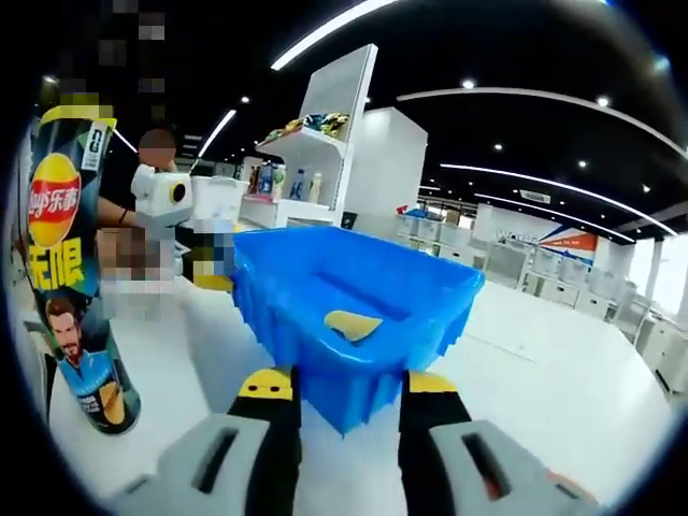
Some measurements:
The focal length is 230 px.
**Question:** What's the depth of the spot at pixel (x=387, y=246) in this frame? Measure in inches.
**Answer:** ~9.7 in

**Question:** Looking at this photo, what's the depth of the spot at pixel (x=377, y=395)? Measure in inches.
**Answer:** ~3.8 in

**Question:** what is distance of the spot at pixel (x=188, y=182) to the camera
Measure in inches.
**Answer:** ~8.4 in

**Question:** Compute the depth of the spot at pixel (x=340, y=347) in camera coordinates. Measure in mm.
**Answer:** ~80 mm

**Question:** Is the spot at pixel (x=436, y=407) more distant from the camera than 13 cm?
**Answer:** No

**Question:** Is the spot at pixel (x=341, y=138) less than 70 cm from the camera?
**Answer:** No

